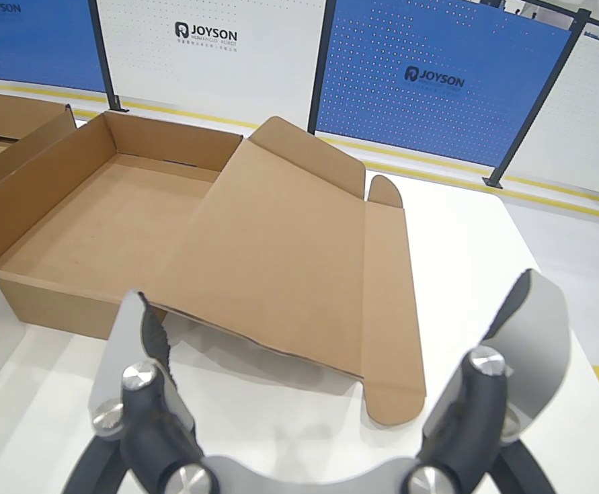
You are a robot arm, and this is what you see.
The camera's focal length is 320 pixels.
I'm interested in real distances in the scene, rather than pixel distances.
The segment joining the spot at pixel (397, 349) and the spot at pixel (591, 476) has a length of 0.21 metres.
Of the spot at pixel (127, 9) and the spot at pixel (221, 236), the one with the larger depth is the spot at pixel (127, 9).
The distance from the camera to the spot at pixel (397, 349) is 0.32 metres.
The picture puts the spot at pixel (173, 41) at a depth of 2.22 metres.
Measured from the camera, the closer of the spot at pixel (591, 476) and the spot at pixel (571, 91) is the spot at pixel (591, 476).
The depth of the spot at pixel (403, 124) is 2.33 metres.
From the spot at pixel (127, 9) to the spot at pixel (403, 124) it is 1.96 metres.
